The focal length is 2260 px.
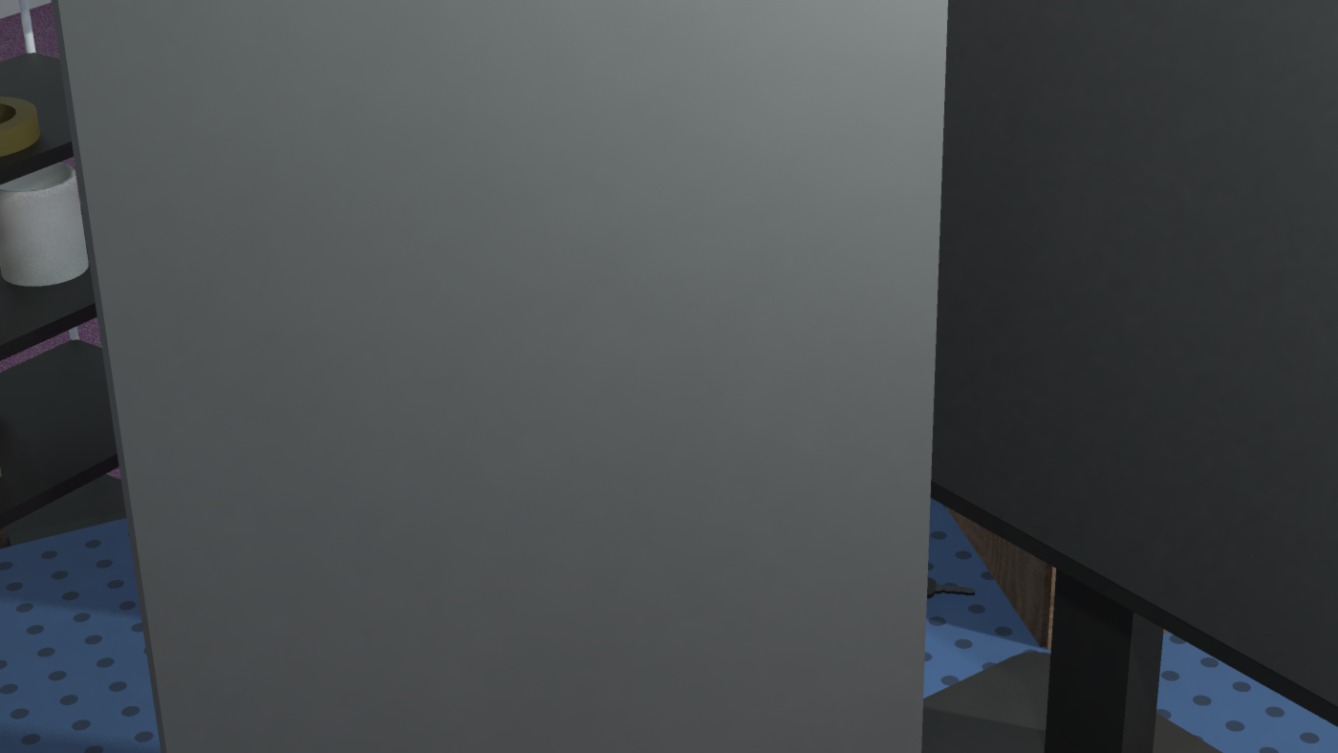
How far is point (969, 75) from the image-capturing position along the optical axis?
1129 mm

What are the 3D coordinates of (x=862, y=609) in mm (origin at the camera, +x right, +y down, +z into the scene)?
(74, 90, 868)

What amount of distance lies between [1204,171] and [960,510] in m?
0.284

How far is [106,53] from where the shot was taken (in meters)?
0.783

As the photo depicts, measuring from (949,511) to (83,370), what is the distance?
126.5 cm

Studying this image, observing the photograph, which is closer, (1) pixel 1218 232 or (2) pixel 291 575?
(2) pixel 291 575

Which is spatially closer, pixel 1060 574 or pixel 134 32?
pixel 134 32

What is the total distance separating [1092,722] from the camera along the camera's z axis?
1.209 meters

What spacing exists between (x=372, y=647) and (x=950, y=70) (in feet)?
1.463

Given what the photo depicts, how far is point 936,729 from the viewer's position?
1.272 m

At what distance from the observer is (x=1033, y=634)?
4.502 feet

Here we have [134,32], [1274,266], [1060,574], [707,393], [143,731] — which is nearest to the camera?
[134,32]

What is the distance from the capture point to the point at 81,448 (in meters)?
2.299

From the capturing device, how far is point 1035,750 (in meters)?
1.252

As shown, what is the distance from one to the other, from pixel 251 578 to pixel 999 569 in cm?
66.2

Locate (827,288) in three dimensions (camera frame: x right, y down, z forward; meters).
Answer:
(0.057, -0.032, 0.809)

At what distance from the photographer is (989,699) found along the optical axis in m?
1.298

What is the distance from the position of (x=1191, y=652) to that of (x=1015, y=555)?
0.392ft

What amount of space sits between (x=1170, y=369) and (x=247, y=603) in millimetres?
456

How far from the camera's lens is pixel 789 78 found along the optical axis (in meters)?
0.775

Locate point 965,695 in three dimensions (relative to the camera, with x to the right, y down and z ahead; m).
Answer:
(0.171, 0.184, 1.302)

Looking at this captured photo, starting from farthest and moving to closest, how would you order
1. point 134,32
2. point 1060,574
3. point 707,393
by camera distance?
point 1060,574 → point 707,393 → point 134,32
